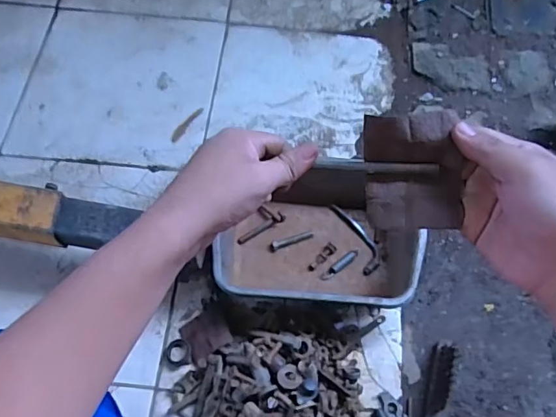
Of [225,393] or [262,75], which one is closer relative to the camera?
[225,393]

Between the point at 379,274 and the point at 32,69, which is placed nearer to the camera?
the point at 379,274

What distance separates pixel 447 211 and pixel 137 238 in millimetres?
236

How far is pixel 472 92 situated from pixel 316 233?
18.35 inches

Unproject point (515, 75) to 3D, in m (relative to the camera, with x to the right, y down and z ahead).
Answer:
(0.513, -0.287, 1.072)

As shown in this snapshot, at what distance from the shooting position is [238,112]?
106.4 centimetres

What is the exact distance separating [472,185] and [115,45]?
95.4 centimetres

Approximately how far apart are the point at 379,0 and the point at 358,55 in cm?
17.6

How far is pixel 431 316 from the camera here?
891mm

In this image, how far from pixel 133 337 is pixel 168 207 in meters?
0.098

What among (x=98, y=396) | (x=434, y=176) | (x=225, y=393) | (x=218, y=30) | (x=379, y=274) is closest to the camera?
(x=98, y=396)

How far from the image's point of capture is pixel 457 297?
90.4 cm

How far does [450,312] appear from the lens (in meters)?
0.897

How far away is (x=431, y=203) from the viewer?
1.315 feet

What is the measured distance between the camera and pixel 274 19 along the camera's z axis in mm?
1157

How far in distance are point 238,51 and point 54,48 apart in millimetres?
406

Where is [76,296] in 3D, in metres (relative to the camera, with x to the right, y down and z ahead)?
(-0.131, 0.057, 0.340)

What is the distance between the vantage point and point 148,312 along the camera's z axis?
0.380 m

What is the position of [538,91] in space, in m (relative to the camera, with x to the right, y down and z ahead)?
(0.557, -0.251, 1.058)

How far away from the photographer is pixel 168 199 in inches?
14.67

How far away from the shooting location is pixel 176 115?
105.9cm

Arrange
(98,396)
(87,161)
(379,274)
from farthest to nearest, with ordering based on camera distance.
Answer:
(87,161), (379,274), (98,396)

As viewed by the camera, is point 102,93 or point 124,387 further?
point 102,93
